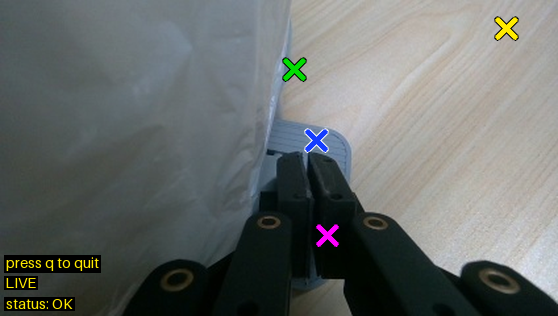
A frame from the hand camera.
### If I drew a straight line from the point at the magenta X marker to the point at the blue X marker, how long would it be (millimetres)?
56 millimetres

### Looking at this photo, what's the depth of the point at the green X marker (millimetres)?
169 millimetres

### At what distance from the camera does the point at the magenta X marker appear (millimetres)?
75 millimetres

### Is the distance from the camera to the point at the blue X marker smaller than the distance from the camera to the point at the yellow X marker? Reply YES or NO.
YES

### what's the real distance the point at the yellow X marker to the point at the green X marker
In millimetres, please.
119 millimetres

